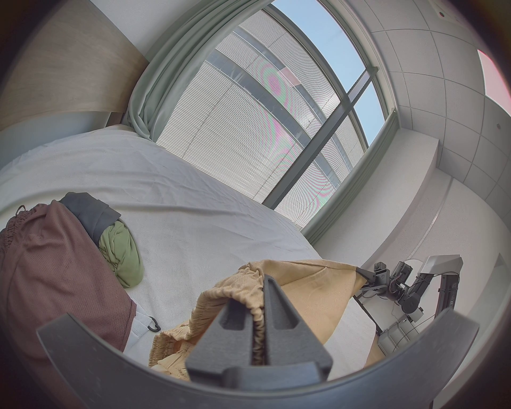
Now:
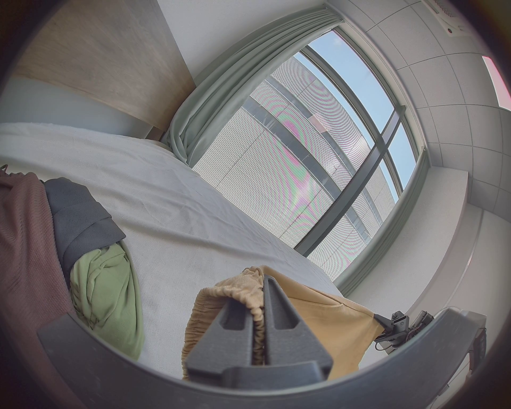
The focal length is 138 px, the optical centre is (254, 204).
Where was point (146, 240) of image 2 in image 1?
[133, 214]
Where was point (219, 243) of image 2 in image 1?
[185, 206]
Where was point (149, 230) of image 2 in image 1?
[133, 207]
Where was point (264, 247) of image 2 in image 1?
[227, 204]
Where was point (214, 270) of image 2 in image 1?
[182, 225]
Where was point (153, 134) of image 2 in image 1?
[113, 118]
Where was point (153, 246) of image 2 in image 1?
[139, 217]
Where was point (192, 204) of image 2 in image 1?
[160, 179]
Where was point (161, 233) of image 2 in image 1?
[142, 207]
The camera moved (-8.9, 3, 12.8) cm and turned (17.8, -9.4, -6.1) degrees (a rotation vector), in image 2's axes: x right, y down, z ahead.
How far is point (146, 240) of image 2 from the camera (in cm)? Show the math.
Same point in image 1: (133, 214)
Lens distortion: too large to triangulate
Estimated depth ≈ 21.4 cm
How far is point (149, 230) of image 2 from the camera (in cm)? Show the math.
Same point in image 1: (133, 207)
Lens distortion: too large to triangulate
Estimated depth ≈ 23.6 cm
